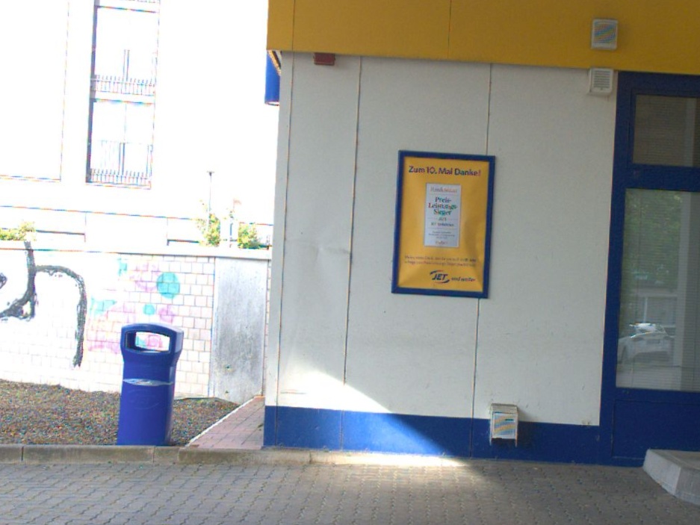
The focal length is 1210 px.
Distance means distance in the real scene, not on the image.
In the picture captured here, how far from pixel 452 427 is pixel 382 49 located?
2800mm

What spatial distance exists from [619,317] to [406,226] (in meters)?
1.77

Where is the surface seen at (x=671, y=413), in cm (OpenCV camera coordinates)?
(247, 111, 916)

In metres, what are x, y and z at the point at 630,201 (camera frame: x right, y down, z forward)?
(2.16, -0.45, 9.25)

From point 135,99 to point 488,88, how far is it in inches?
1265

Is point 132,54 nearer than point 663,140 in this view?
No

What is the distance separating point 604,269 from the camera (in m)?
9.19

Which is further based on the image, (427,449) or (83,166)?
(83,166)

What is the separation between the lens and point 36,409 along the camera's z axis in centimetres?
1244

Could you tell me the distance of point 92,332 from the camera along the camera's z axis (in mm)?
15477

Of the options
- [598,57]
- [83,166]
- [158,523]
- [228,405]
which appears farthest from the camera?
[83,166]

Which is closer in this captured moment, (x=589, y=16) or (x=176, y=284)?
(x=589, y=16)

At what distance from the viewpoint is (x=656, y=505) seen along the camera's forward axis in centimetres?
785

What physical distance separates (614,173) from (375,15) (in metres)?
2.16

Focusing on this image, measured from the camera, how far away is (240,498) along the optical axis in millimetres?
7936

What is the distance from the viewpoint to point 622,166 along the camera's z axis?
9.25m

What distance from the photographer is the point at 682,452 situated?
29.5ft

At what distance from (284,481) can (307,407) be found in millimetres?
816

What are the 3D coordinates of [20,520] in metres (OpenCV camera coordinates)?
(-1.97, 1.47, 7.23)

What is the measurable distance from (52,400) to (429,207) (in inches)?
249

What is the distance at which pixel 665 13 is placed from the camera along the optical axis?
9140mm

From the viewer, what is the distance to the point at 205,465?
29.9ft

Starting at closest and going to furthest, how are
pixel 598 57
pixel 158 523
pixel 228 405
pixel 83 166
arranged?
pixel 158 523 < pixel 598 57 < pixel 228 405 < pixel 83 166
